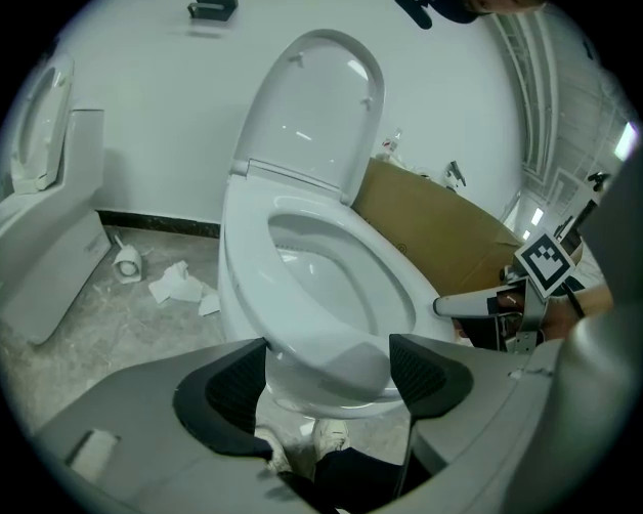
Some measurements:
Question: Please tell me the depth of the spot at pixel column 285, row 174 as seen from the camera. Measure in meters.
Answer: Its depth is about 0.375 meters.

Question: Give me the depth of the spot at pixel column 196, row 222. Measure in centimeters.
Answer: About 65.0 centimeters.

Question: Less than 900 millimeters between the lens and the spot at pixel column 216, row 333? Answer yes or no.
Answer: yes

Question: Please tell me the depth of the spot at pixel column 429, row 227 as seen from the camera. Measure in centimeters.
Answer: Approximately 31.1 centimeters.

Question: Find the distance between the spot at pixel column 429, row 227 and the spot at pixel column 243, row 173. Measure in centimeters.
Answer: I get 45.6 centimeters.

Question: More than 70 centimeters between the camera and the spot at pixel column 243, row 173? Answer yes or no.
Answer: no

